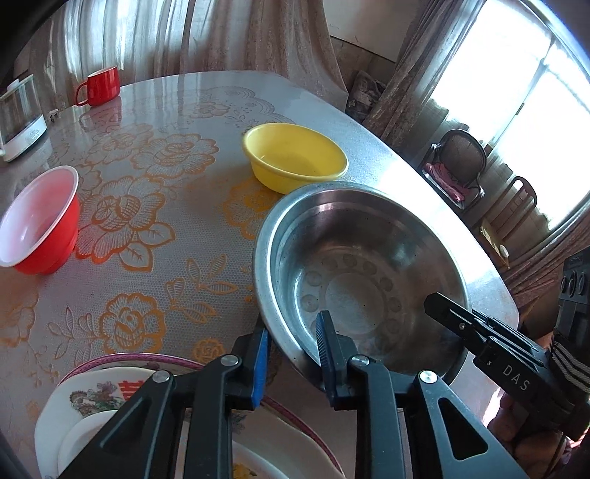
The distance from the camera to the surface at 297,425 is 9.8 cm.
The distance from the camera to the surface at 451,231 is 30.4 cm.
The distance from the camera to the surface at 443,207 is 34.1 cm.
